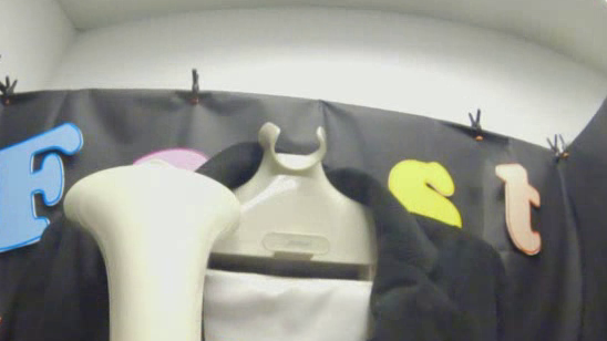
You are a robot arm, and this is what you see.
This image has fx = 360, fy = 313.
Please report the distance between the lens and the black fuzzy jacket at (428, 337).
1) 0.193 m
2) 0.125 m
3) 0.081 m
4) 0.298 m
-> 1
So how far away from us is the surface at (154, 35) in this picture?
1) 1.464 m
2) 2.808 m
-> 1
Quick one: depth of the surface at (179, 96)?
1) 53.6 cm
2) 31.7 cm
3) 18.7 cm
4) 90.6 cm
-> 4
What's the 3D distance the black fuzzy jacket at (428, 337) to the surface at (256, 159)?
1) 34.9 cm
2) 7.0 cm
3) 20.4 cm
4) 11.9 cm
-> 3
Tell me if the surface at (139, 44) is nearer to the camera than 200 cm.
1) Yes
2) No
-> 1
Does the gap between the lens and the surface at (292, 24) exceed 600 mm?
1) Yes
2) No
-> 1
